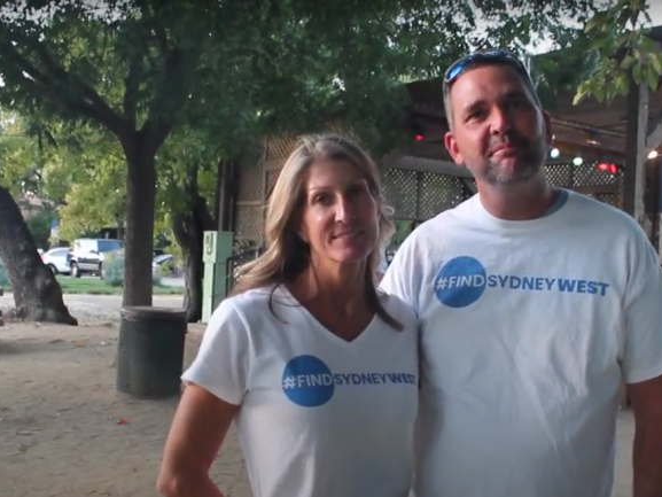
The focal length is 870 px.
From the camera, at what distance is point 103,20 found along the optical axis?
7.82 m

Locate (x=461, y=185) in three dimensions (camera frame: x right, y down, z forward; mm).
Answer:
(2110, -1018, 13997)

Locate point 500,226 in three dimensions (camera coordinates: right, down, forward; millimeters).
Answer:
(359, -46, 1828)

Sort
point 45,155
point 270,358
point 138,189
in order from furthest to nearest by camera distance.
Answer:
point 45,155 → point 138,189 → point 270,358

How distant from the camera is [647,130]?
7.96 m

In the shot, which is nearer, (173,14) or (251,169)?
(173,14)

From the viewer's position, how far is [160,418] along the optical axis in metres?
7.02

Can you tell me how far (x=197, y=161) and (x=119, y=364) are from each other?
4936 mm

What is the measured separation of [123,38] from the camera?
25.1 ft

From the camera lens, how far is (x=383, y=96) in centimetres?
924

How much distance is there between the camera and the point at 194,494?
5.38ft

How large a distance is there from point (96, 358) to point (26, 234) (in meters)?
4.47

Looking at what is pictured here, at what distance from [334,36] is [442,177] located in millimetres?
6018

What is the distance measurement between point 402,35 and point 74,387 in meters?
4.54

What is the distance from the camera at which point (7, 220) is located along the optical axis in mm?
13470

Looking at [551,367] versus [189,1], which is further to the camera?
[189,1]

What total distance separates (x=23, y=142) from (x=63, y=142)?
2043 mm

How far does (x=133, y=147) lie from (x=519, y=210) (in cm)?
735

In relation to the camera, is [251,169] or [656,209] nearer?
[656,209]

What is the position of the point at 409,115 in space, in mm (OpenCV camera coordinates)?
(878, -1496, 9785)

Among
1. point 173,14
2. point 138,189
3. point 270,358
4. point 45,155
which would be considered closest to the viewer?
point 270,358

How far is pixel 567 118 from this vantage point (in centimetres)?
1047

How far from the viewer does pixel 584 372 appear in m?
1.70
